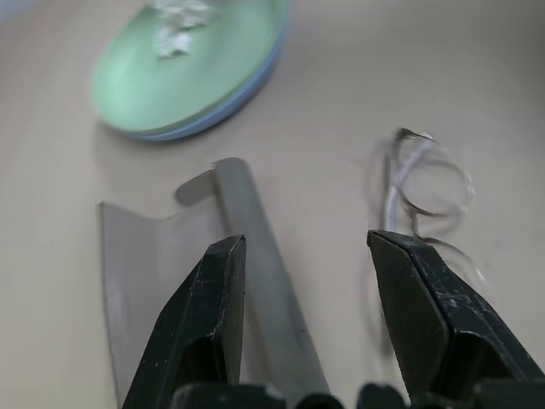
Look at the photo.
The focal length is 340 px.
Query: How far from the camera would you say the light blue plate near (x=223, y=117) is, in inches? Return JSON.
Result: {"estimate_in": 9.0}
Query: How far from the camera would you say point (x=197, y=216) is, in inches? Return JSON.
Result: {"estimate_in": 8.1}
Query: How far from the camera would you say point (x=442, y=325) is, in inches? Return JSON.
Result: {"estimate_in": 2.5}
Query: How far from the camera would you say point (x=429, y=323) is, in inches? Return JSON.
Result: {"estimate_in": 2.6}
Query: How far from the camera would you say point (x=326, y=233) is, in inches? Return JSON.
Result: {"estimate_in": 6.9}
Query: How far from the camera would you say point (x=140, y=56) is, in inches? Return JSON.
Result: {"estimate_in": 11.5}
